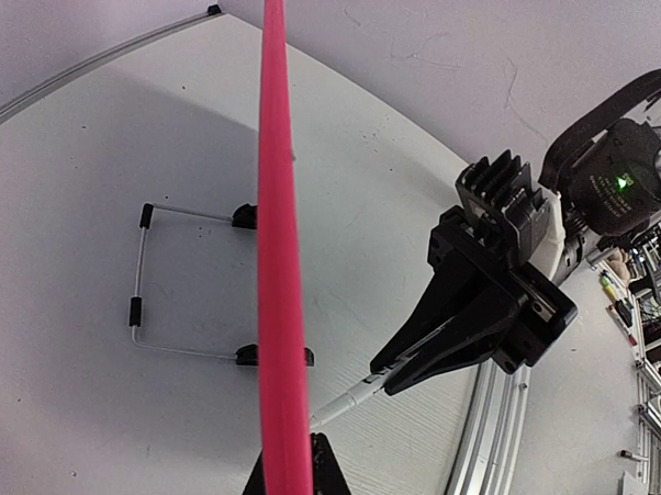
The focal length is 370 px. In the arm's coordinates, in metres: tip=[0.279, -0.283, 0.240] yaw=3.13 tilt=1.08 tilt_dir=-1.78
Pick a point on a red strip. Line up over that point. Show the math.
Red strip: at (281, 335)
Going straight down, the gripper lands at: (203, 466)
Gap right in the image ≈ -0.022 m (measured in the arm's xy plane; from this camera angle, the point appears right of the landing spot)
Gap up in the image ≈ 0.011 m
Image right, in the arm's axes = (cos(yaw), sin(yaw)) = (cos(3.13), sin(3.13)) = (-1.000, 0.012)
Image up, in the arm's axes = (-sin(yaw), cos(yaw)) = (-0.012, -1.000)
Move = gap right × image right + gap up × image up = -0.022 × (-1.000, 0.012) + 0.011 × (-0.012, -1.000) = (0.022, -0.011) m
New position = tip + move = (0.279, -0.283) + (0.022, -0.011) = (0.301, -0.294) m
Distance to move = √(0.022² + (-0.011)²) = 0.025 m
Already lined up (within 0.02 m)? 0.025 ≥ 0.02, so no
